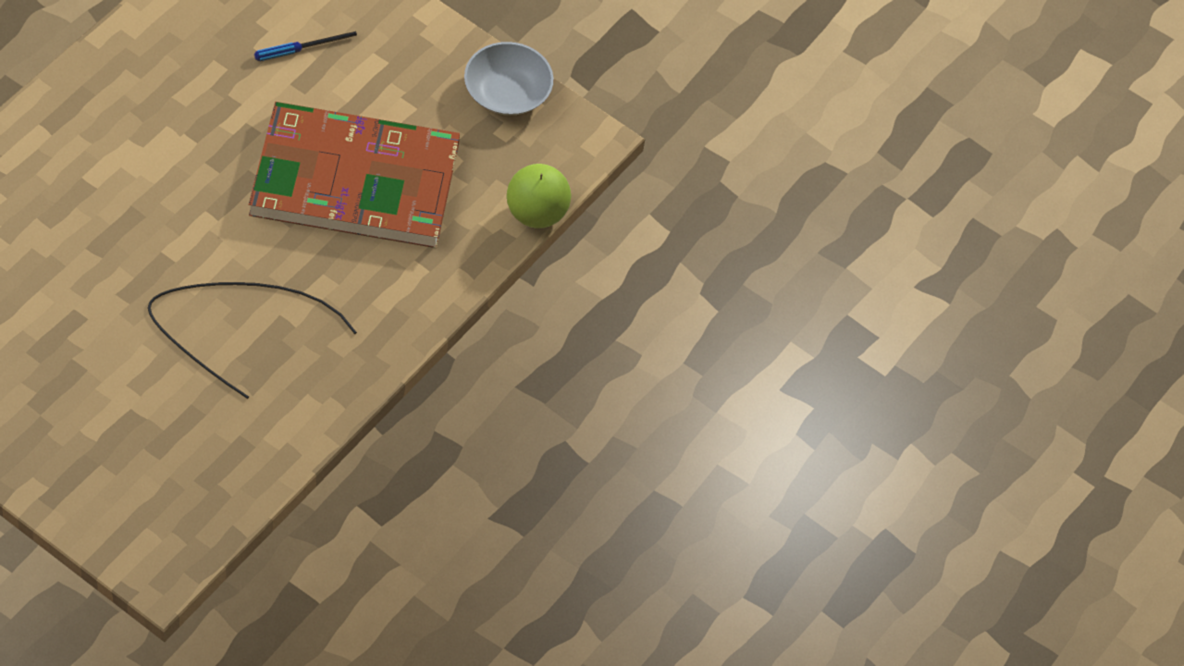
Behind pixel (234, 99), at a greater camera distance, sits pixel (630, 226), by 1.0 m.
The camera is separated from the screwdriver seen at (295, 47) by 3.7 m.
A straight line from the book seen at (354, 174) to pixel (626, 145) would be 0.3 m long.
The z-distance from the camera to the book seen at (354, 174) is 3.6 m.
From the lens, the bowl seen at (509, 78) is about 3.8 m away.
